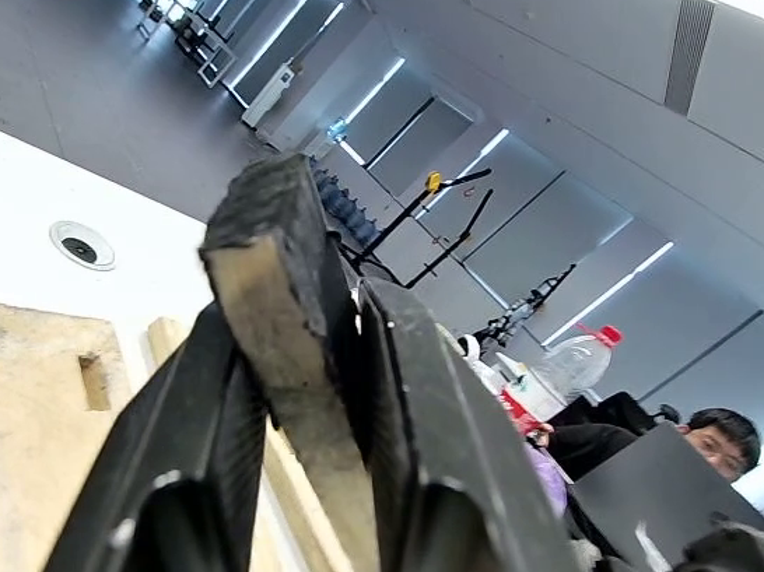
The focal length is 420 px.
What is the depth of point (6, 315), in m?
0.228
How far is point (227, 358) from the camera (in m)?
0.067
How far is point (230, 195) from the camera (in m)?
0.072
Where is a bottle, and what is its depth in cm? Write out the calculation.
Position in the image: (574, 365)
Endpoints: (550, 388), (612, 326)
Apparent size = √((612 - 550)² + (388 - 326)²) = 88 px
Actual size ≈ 15.7 cm
Distance from the camera = focal length × actual size / apparent size = 420 × 15.7 / 88 = 74.9 cm
